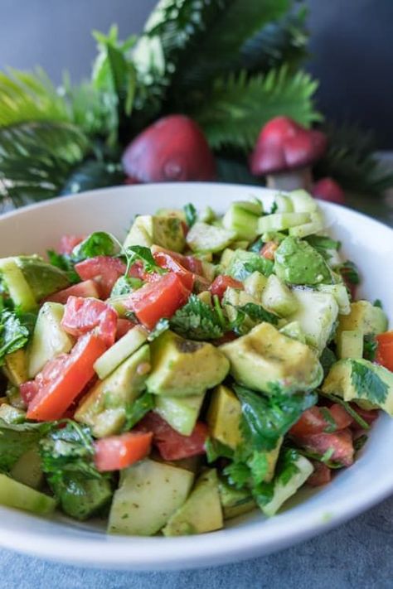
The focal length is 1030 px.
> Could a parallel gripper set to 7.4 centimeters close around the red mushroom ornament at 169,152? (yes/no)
yes
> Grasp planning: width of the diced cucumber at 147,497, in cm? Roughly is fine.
2
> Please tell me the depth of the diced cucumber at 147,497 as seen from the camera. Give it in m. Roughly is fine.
0.29
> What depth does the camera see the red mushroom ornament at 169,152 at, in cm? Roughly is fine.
49
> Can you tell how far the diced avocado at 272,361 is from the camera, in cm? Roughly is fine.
29
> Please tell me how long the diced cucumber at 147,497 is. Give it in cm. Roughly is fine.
3
